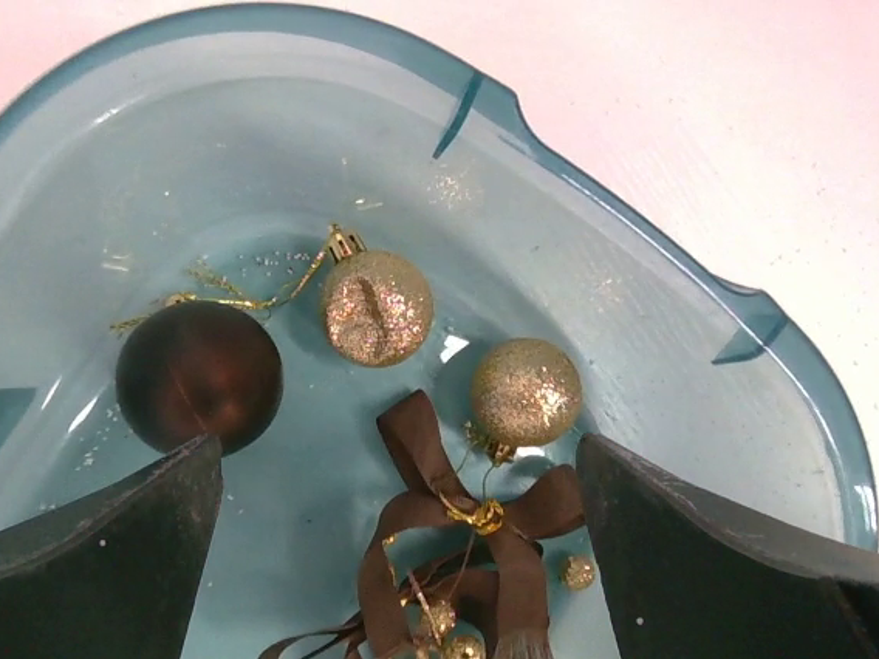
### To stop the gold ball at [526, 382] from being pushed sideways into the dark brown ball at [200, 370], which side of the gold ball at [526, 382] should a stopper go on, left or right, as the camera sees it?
Left.

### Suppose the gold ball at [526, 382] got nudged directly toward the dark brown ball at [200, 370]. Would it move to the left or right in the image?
Left.

